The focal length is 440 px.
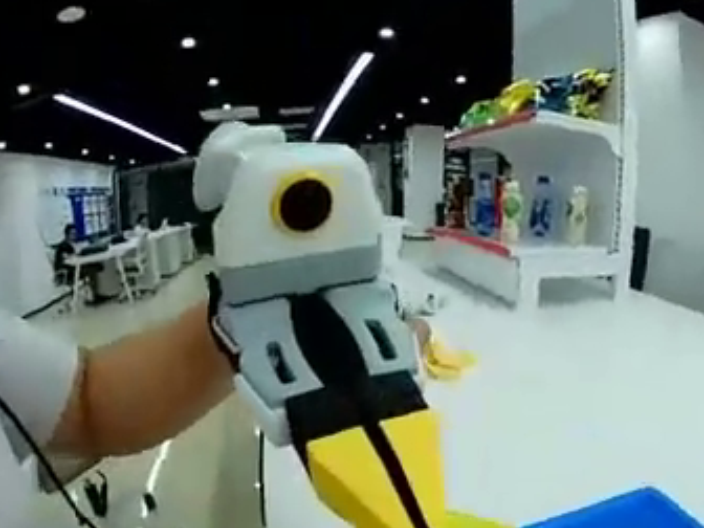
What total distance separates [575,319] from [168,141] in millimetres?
6640

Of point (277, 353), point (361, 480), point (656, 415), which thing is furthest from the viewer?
point (656, 415)

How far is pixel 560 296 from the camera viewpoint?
1.221 meters

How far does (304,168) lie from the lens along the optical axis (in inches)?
6.96

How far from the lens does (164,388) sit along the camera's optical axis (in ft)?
1.013

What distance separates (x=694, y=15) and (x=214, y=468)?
14.361ft

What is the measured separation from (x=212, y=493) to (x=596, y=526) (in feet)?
5.857

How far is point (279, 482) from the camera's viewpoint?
0.467 metres

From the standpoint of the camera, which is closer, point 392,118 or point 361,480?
point 361,480

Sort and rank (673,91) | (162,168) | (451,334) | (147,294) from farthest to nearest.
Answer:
(162,168) → (147,294) → (673,91) → (451,334)

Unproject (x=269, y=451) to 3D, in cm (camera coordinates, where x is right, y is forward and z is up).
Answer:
(-11.8, 53.8, -23.6)

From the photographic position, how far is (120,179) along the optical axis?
661.5 cm

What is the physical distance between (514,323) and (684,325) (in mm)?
461

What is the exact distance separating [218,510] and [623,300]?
169.4cm

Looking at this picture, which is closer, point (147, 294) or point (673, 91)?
point (673, 91)

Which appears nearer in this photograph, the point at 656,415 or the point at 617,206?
the point at 656,415

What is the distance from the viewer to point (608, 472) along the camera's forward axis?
0.400 meters

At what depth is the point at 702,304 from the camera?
2162 millimetres

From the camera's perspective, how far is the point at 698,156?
2184mm

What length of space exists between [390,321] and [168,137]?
7.035 meters

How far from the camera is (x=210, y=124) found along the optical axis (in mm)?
6428

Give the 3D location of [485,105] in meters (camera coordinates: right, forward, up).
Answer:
(0.444, 1.490, 0.590)

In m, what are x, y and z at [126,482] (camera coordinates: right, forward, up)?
(-1.149, 1.739, -0.937)
